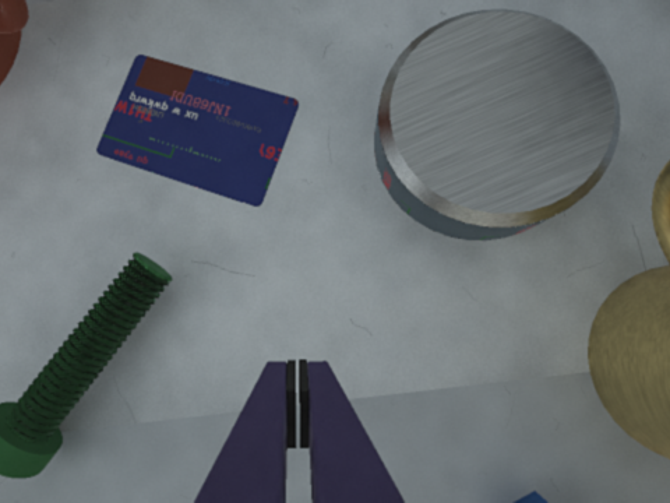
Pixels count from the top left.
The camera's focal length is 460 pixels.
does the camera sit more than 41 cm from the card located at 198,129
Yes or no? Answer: No
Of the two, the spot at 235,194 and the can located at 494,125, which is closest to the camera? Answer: can located at 494,125
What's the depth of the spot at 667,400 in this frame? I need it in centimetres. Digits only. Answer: 14.8
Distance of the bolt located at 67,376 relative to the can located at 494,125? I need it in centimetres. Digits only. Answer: 18.8
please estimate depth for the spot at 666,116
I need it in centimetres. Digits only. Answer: 20.6
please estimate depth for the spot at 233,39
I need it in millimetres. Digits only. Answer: 217
